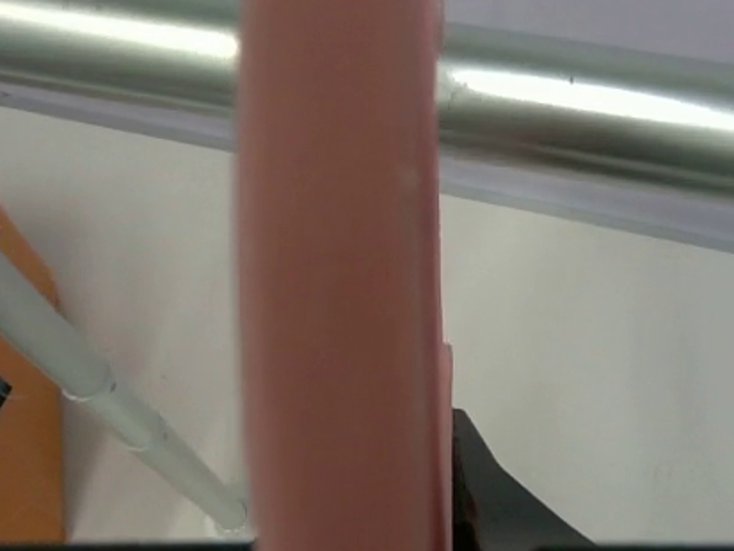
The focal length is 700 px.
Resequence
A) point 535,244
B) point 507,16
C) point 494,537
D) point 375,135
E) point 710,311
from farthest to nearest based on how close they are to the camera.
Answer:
1. point 535,244
2. point 710,311
3. point 507,16
4. point 494,537
5. point 375,135

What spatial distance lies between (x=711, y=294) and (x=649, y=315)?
0.228 feet

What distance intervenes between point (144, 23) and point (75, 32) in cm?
1.2

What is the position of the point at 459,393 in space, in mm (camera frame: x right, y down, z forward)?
(85, 109, 629)

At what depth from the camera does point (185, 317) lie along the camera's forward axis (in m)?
0.70

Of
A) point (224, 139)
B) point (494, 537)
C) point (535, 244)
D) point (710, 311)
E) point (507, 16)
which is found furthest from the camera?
point (224, 139)

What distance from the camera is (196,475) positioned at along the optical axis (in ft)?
1.42

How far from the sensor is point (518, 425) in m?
0.61

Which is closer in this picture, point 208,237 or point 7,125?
point 208,237

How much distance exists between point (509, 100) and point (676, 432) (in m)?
0.57

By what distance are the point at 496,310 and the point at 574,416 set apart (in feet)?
0.42

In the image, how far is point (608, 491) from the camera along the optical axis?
1.859ft

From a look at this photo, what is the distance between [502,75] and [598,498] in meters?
0.54

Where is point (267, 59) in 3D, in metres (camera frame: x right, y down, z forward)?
(-0.007, -0.015, 0.051)

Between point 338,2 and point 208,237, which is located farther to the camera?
point 208,237

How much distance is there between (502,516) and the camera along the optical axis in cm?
8.3

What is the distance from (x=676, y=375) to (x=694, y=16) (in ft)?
1.01

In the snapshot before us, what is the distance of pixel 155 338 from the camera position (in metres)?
0.69

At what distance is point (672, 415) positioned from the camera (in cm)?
59.7

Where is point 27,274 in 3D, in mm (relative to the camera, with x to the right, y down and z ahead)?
(-298, 1, 642)

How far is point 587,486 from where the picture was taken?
571mm

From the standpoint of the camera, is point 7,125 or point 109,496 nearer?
point 109,496

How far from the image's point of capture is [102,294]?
0.72 m
